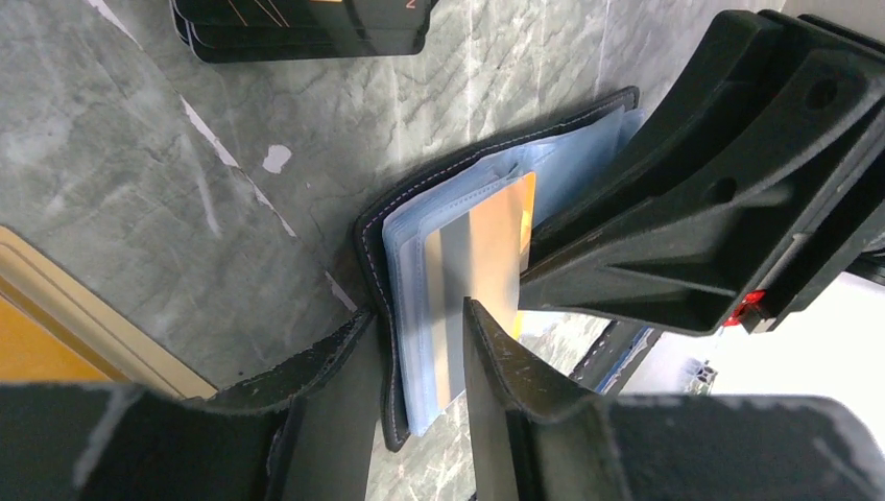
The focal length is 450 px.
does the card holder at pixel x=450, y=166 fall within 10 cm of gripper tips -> yes
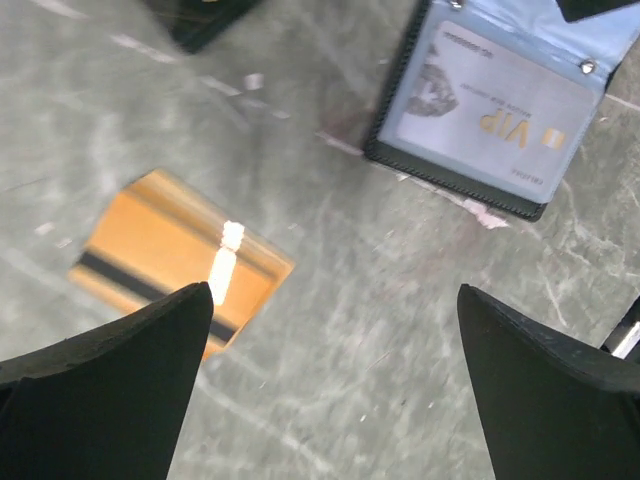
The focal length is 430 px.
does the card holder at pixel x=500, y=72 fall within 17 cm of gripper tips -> yes
